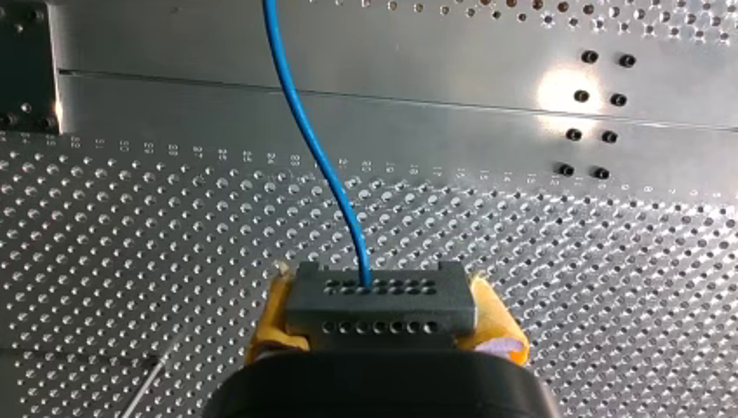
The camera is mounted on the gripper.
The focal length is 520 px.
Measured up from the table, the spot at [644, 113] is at 0.000 m.
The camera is 0.432 m above the table.
